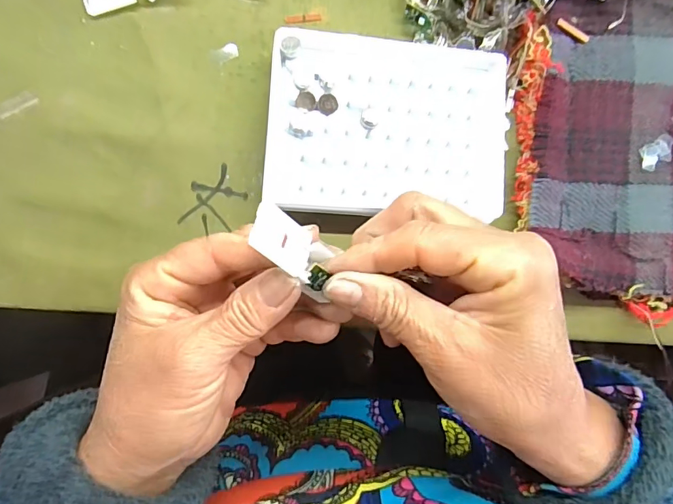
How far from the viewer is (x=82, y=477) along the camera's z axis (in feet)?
0.60

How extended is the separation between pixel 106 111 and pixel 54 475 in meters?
0.18

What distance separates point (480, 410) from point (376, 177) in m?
0.13

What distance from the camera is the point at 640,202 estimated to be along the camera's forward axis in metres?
0.27

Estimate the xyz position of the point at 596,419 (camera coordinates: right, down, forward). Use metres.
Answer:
(0.111, 0.072, 0.195)

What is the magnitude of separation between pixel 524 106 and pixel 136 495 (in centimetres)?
29.0

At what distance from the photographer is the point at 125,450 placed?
0.606 feet

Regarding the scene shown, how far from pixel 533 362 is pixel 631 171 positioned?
0.571 ft

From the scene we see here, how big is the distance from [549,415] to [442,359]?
0.152 feet

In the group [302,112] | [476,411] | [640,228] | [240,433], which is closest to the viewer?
[476,411]

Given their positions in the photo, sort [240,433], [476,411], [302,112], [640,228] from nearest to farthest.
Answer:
1. [476,411]
2. [302,112]
3. [640,228]
4. [240,433]

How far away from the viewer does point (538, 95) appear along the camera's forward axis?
27.0cm

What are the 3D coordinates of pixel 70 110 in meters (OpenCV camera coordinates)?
(-0.144, -0.077, 0.248)

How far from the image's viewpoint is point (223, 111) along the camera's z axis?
25.9cm

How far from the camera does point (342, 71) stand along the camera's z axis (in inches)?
9.89

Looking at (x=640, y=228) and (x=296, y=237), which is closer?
(x=296, y=237)

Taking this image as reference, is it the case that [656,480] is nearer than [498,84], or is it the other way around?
[656,480]

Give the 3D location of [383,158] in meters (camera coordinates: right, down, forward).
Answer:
(0.026, -0.052, 0.253)

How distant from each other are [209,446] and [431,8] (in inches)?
10.71

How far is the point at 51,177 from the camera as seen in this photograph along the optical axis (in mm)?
246

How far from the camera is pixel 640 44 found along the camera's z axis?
0.28 m

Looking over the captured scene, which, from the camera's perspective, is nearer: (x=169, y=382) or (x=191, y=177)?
(x=169, y=382)

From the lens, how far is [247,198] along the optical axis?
259 mm
